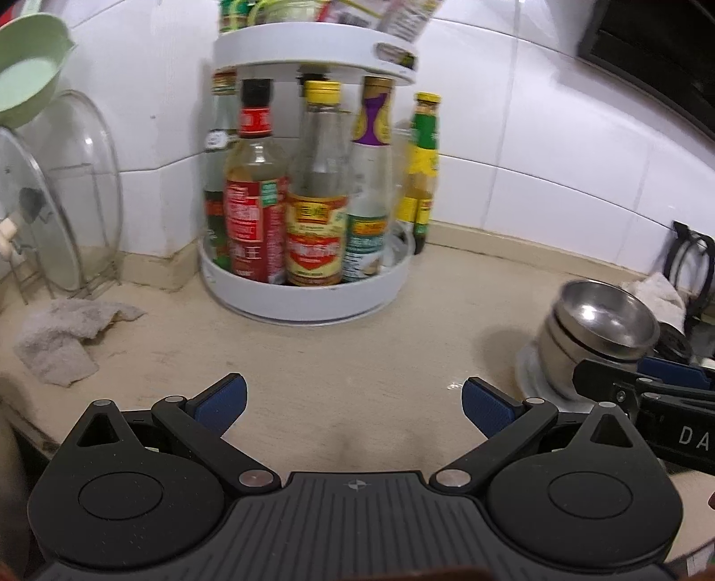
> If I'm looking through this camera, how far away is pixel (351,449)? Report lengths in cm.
Roughly 25.2 centimeters
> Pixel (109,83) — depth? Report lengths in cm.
Roughly 26.6 centimeters
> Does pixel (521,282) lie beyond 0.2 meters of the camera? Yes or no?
Yes
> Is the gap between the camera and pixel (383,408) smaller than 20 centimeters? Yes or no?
No
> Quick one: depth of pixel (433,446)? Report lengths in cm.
Roughly 26.3 centimeters
